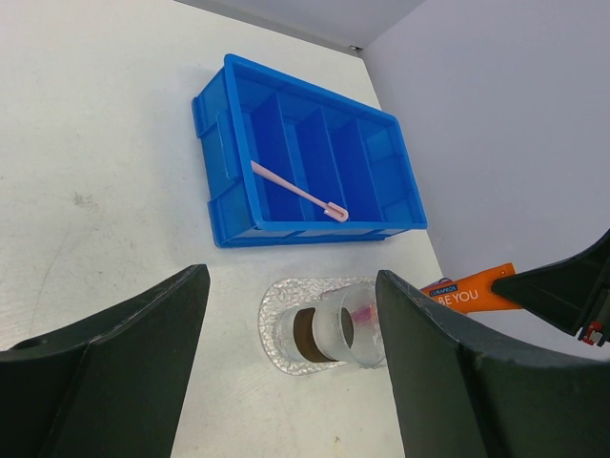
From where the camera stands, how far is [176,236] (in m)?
0.389

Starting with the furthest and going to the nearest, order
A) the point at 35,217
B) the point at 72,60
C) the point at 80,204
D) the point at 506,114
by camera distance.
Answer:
the point at 506,114
the point at 72,60
the point at 80,204
the point at 35,217

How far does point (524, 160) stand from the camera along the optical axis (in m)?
0.674

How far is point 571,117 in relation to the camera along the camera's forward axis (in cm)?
61.8

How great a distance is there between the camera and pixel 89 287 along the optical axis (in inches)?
12.56

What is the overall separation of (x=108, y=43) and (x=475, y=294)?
0.469 metres

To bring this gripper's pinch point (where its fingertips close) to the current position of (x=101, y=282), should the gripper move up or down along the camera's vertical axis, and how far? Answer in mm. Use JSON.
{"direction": "down", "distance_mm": 26}

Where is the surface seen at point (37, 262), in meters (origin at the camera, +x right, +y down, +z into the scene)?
(-0.214, 0.024, 0.299)

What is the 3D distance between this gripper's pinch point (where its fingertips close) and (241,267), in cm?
29.2

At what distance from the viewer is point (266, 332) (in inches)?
16.87

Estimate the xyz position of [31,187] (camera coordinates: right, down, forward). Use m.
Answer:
(-0.227, -0.038, 0.311)

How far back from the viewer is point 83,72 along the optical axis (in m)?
0.370

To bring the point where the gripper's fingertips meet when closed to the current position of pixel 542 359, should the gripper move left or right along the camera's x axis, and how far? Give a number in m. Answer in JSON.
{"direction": "right", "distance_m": 0.046}

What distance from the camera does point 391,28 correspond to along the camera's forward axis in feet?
2.602

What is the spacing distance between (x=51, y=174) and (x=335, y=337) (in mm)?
296

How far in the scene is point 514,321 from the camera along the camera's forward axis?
0.727 m

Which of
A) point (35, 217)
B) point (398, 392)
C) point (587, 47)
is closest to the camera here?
point (398, 392)

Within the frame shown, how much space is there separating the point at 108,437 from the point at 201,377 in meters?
0.308

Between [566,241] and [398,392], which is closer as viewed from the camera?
[398,392]

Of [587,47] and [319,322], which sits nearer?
[319,322]

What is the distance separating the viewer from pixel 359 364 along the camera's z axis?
14.14 inches

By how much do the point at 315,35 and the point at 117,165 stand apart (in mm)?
519

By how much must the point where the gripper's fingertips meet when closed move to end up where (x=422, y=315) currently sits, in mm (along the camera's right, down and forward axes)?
(35, 3, -55)

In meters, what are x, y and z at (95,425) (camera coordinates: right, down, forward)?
(-0.040, 0.037, 0.072)

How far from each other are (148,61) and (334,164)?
10.14 inches

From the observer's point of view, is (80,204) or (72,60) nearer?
(80,204)

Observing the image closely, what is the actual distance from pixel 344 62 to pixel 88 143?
54.8cm
